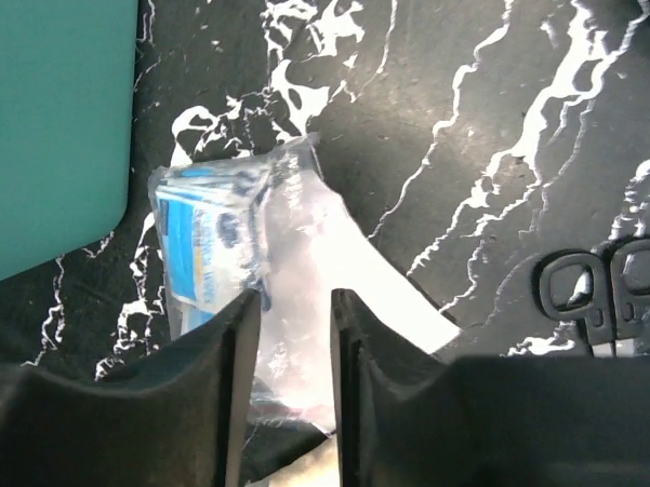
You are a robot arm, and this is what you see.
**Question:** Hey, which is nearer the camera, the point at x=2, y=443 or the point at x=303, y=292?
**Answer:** The point at x=2, y=443

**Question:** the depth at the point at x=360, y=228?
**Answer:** 201 mm

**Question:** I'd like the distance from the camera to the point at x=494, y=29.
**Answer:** 178 mm

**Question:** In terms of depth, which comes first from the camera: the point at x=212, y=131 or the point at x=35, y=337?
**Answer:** The point at x=212, y=131

